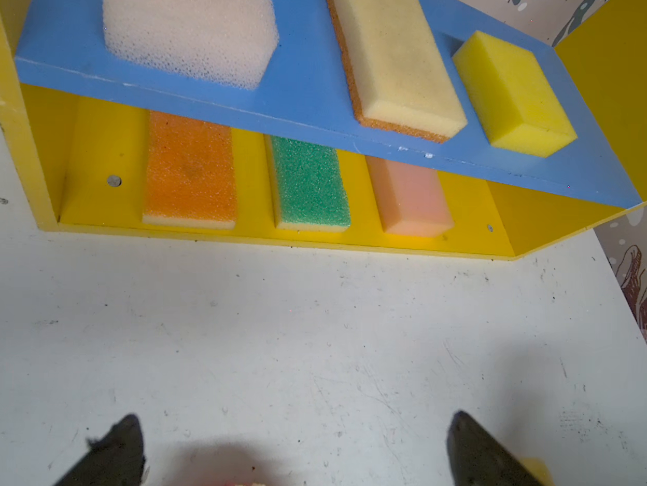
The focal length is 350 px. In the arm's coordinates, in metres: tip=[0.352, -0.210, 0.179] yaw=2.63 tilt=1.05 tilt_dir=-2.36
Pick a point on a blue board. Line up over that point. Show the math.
Blue board: pixel (299, 60)
Spot straight below the gripper: (180, 439)
Gap right in the image ≈ 0.017 m
Gap up in the image ≈ 0.178 m
Image right, in the arm's axes = (cos(yaw), sin(yaw)) = (cos(2.63), sin(2.63)) = (-0.872, 0.490)
Image up, in the arm's axes = (-sin(yaw), cos(yaw)) = (-0.490, -0.872)
Move = gap right × image right + gap up × image up = 0.017 × (-0.872, 0.490) + 0.178 × (-0.490, -0.872) = (-0.102, -0.147) m
Target = tip + move = (0.352, -0.210) + (-0.102, -0.147) = (0.250, -0.357) m
Distance to move = √((-0.102)² + (-0.147)²) = 0.179 m
Lined up to begin with (within 0.02 m)? 0.179 ≥ 0.02, so no
